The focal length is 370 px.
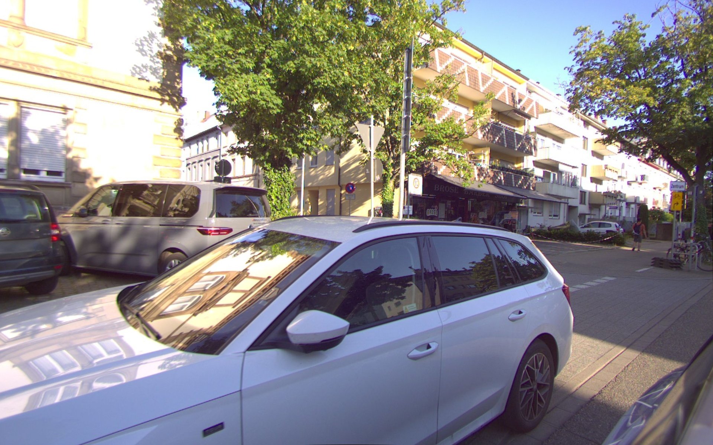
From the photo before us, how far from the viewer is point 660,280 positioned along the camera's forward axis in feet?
30.8

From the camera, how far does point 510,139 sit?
80.2ft

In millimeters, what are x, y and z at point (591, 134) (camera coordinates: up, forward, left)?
(8579, 38981, -25383)

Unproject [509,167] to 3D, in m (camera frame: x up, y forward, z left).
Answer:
(3.24, 24.40, -10.47)

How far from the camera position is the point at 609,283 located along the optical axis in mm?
8702

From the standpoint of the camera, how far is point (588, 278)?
930 cm

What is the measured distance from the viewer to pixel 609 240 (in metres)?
23.4

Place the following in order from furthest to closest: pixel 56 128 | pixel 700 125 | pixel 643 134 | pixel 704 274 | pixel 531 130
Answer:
pixel 531 130 > pixel 643 134 > pixel 700 125 > pixel 704 274 > pixel 56 128

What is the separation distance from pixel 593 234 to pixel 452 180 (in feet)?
42.3

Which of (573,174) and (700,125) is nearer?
(700,125)

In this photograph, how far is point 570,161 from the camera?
104 feet

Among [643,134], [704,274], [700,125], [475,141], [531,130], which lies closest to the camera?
[704,274]

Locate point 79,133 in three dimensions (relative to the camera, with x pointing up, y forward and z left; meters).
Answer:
(2.18, 9.79, 7.24)

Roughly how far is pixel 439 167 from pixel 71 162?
15625 millimetres

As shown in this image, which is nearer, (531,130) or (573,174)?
(531,130)

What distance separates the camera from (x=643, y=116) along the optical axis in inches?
718

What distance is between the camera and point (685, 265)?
12965 millimetres

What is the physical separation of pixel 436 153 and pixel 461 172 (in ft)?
5.06

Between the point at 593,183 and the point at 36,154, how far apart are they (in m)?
45.5

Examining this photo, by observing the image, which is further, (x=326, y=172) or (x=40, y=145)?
(x=326, y=172)

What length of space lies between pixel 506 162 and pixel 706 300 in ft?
70.6

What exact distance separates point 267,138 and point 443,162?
10162 millimetres

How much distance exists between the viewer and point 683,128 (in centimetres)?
1447
